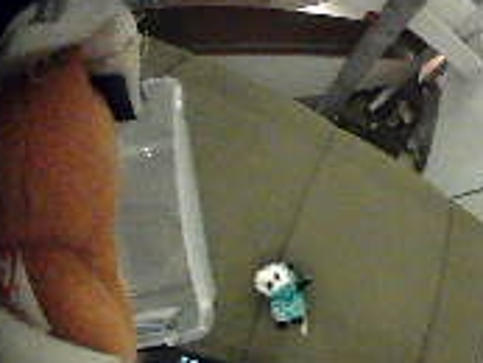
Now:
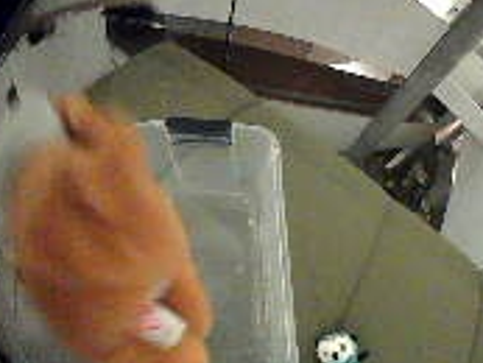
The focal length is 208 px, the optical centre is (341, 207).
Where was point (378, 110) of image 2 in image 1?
[352, 49]
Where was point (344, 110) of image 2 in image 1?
[319, 53]
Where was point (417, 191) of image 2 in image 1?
[403, 129]
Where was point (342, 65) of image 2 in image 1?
[310, 8]
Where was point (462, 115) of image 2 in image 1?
[440, 49]
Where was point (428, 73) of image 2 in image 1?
[402, 7]
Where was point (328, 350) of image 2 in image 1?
[264, 279]
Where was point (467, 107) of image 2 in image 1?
[446, 40]
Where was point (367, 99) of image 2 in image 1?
[342, 40]
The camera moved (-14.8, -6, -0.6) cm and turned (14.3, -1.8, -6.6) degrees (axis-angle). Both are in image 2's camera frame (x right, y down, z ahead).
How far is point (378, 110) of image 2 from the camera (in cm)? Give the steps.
Match in image 1: (352, 49)
Lens distortion: too large to triangulate
Depth by eye ~ 521.0 cm
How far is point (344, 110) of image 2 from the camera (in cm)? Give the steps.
Match in image 1: (319, 53)
Lens distortion: too large to triangulate
Depth by eye ~ 477.8 cm
